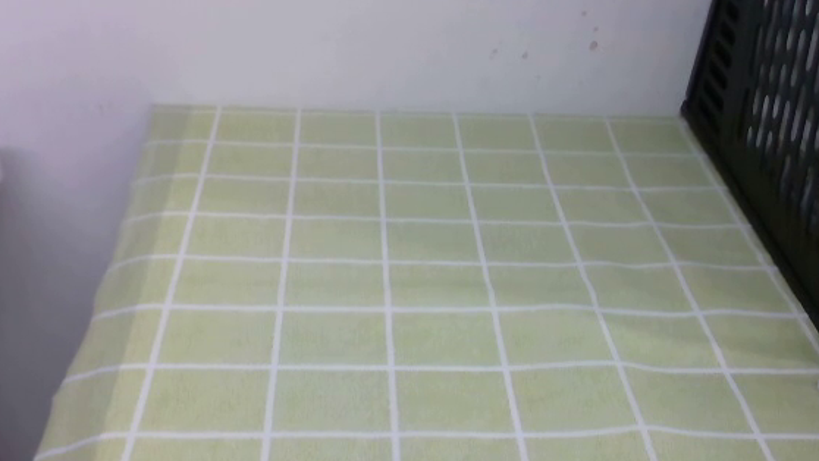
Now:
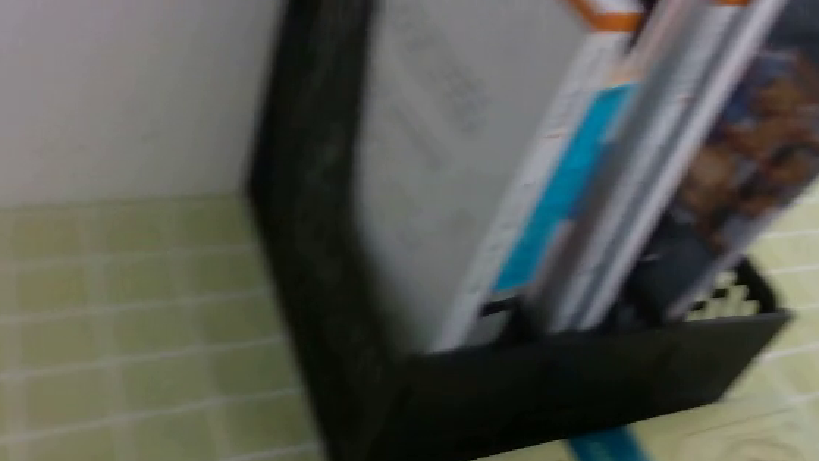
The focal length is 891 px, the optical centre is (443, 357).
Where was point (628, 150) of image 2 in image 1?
out of view
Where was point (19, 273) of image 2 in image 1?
[475, 155]
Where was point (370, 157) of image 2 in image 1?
out of view
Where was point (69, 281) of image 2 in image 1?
[521, 164]
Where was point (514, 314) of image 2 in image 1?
out of view
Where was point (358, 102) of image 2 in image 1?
out of view
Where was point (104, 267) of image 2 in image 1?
[553, 158]
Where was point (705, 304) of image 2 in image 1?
out of view
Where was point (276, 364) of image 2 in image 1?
[739, 245]
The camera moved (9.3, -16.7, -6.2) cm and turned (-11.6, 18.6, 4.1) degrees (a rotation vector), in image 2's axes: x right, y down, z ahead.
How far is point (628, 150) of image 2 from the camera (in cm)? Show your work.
In image 1: out of view, so can't triangulate
Depth ≈ 38.8 cm
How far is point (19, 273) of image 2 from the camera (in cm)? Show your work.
In image 1: (475, 155)
Lens distortion: small
Corrected for the turn = (475, 155) rotated by (11.6, -18.6, -4.1) degrees = (145, -54)
Disparity in y = -54 - 273 = -327 px
Pixels from centre = -54 - 357 = -411 px
Depth = (focal length · move down - pixels from centre · move ahead) / disparity = (891 · (-16.7) - (-411) · (-6.2)) / (-327) = (-14879.7 - 2548.2) / (-327) = -17427.9 / (-327) = 53.3 cm
